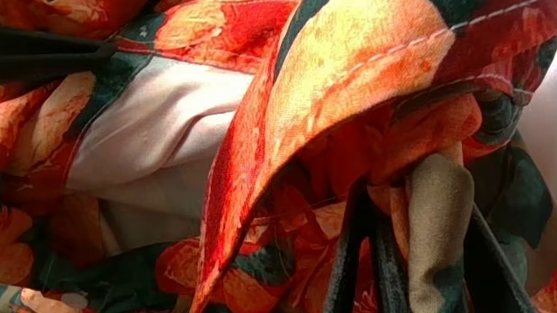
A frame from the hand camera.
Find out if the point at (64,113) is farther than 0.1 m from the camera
yep
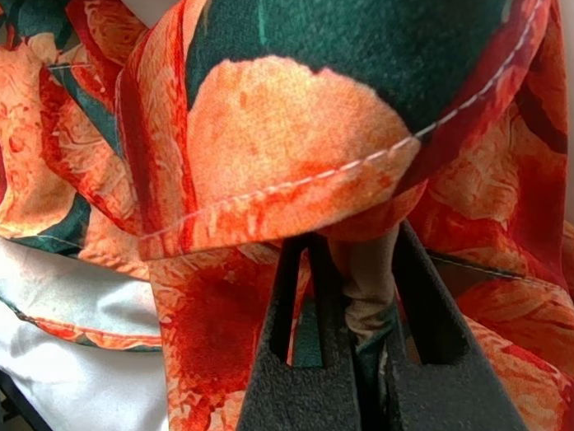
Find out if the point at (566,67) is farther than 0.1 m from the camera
yep
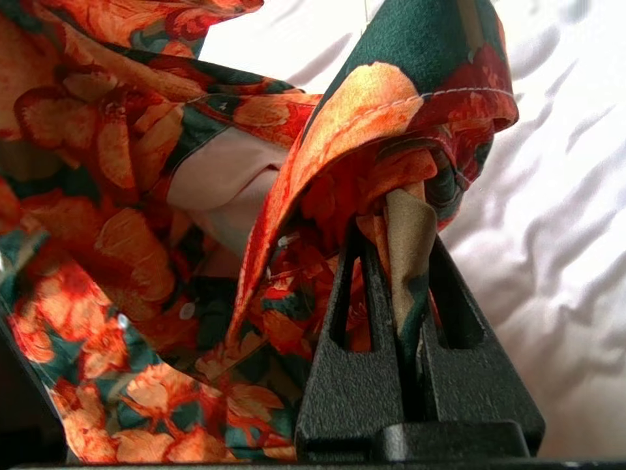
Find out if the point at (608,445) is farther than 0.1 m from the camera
yep
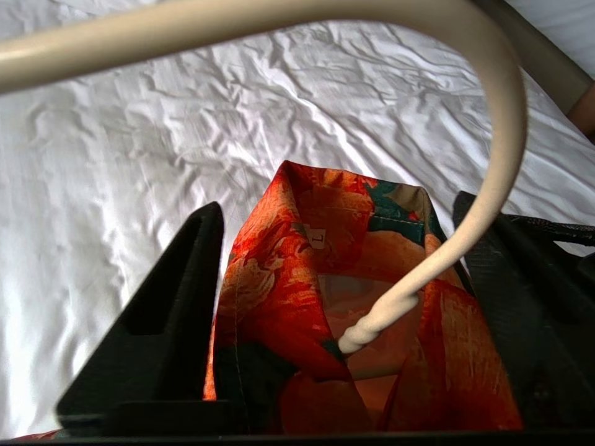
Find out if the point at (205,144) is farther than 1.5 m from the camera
nope
